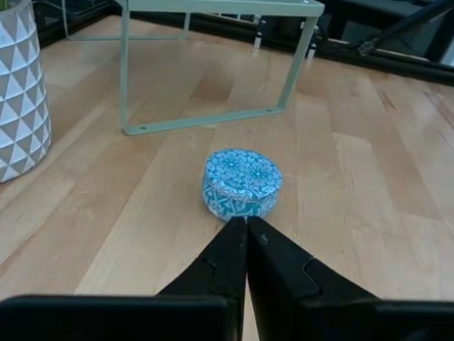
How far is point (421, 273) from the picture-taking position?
0.864 ft

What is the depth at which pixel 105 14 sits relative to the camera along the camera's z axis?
0.666 m

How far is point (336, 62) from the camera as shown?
0.661m

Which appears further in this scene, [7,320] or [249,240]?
[249,240]

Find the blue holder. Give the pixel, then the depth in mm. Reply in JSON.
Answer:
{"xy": [240, 185], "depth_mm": 248}

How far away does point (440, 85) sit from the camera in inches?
25.82

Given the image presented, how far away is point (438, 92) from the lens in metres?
0.619

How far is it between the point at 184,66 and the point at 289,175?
281 mm

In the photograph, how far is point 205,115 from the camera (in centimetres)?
40.2

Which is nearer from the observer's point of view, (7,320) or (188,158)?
(7,320)

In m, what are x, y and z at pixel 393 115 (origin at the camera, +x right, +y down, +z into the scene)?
(0.246, -0.081, 0.498)

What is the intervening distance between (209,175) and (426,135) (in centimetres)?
36.4

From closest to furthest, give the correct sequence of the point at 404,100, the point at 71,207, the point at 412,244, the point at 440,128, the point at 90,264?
the point at 90,264
the point at 71,207
the point at 412,244
the point at 440,128
the point at 404,100

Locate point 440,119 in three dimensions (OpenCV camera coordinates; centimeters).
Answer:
(32.7, -7.8, 51.9)

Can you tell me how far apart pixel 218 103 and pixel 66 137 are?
19.4 cm

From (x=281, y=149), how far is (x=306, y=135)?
55 millimetres

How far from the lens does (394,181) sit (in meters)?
0.360

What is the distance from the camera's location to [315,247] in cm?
26.4
